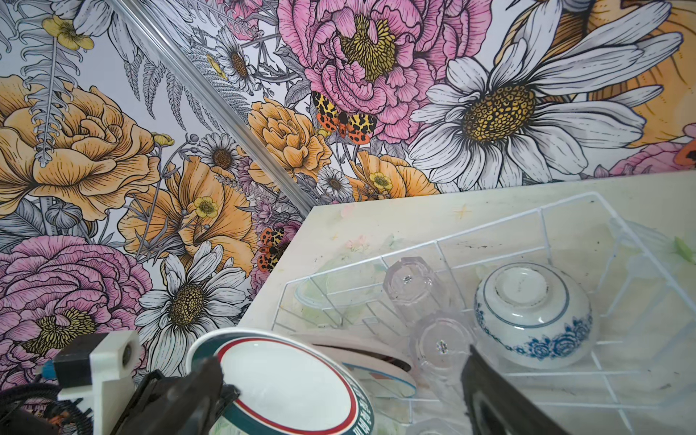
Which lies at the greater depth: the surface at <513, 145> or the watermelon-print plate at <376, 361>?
surface at <513, 145>
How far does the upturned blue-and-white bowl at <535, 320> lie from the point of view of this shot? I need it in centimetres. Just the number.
23.8
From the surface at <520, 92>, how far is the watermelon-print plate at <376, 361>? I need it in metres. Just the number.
0.389
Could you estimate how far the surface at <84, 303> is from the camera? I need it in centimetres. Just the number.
53.1
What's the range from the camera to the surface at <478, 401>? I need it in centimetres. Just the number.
8.2
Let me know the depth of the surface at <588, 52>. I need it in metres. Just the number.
0.284
